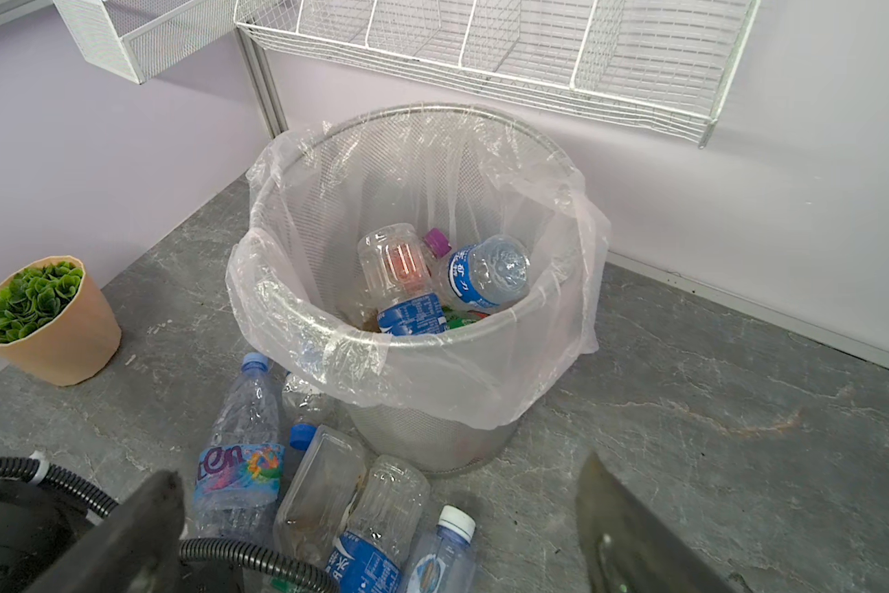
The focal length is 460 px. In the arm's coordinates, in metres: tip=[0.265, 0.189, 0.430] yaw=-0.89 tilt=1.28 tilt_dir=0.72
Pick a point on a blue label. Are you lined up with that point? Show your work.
Blue label: at (365, 572)
Spot straight below the gripper: below the image
Error right in the image ≈ -0.060 m
Error up in the image ≈ 0.068 m
Image right, in the arm's axes = (cos(yaw), sin(yaw)) = (cos(-0.89), sin(-0.89)) = (0.629, -0.777)
Image up, in the arm's axes = (-sin(yaw), cos(yaw)) = (0.777, 0.629)
Move = error right × image right + error up × image up = -0.060 × (0.629, -0.777) + 0.068 × (0.777, 0.629) = (0.015, 0.089) m
Goal = tip + move = (0.265, 0.189) + (0.015, 0.089) = (0.280, 0.278) m
Distance to move = √(0.015² + 0.089²) = 0.090 m
Lined up (within 0.02 m)? 0.090 ≥ 0.02, so no
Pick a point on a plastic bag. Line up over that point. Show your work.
Plastic bag: at (456, 169)
Spot straight below the gripper: below the image
Error right in the image ≈ 0.060 m
Error up in the image ≈ 0.352 m
Image right, in the arm's axes = (cos(yaw), sin(yaw)) = (cos(-0.89), sin(-0.89)) = (0.629, -0.777)
Image up, in the arm's axes = (-sin(yaw), cos(yaw)) = (0.777, 0.629)
Move = error right × image right + error up × image up = 0.060 × (0.629, -0.777) + 0.352 × (0.777, 0.629) = (0.311, 0.175) m
Goal = tip + move = (0.265, 0.189) + (0.311, 0.175) = (0.576, 0.364) m
Distance to move = √(0.311² + 0.175²) = 0.357 m
Lined up before the move (within 0.02 m)? 0.357 ≥ 0.02, so no
